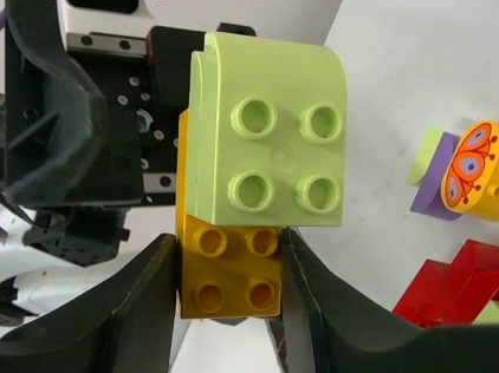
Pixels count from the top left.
To slide the green brick seen at (266, 97) away from the yellow lego seen at (490, 171), which way should I push it, right or left, from the camera's view?
Answer: left
Explaining to a person looking back at the camera: is the yellow lego seen at (490, 171) on their left or right relative to the green brick seen at (266, 97)?
Answer: left
To centre the red lego seen at (448, 294) in the photo, should the red lego seen at (448, 294) be slid left or right, as seen from the camera?
Answer: left
If pixel size alone were used to judge real size, would that method underestimate or overestimate the green brick seen at (266, 97) relative to the red lego seen at (448, 294)?
Answer: overestimate
If a sonar at the camera pinged, whose echo would come back last, the green brick seen at (266, 97) or the yellow lego seen at (490, 171)?
Answer: the yellow lego
Would someone who claims the red lego seen at (448, 294) lies right of the image centre be mistaken?
Answer: no
